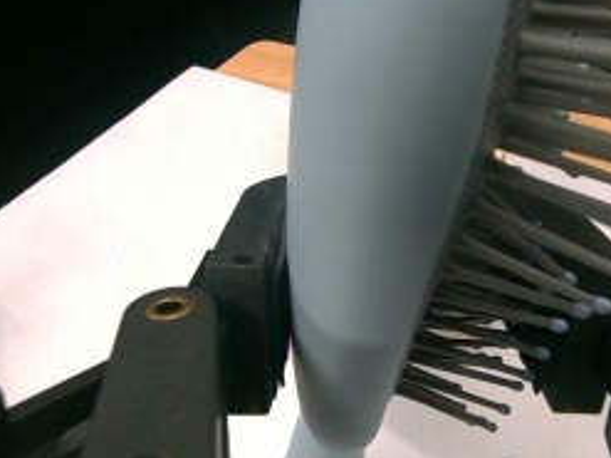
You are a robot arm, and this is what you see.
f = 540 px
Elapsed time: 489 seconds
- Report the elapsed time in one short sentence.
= The elapsed time is 489 seconds.
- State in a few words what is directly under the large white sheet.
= A wooden surface
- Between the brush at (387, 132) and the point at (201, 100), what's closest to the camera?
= brush at (387, 132)
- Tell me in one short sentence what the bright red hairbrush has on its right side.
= The hairbrush is grayish blue, not bright red, and it has bristles on its right side.
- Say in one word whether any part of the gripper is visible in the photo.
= Yes
